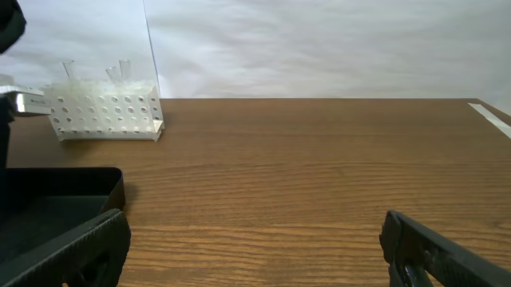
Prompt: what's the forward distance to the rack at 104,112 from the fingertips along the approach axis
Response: 13.4 inches

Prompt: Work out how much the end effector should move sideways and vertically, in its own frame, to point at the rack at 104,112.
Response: left: 10.3 inches / down: 3.4 inches

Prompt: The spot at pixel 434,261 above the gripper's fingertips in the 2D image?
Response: no

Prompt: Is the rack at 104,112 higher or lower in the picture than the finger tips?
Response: higher

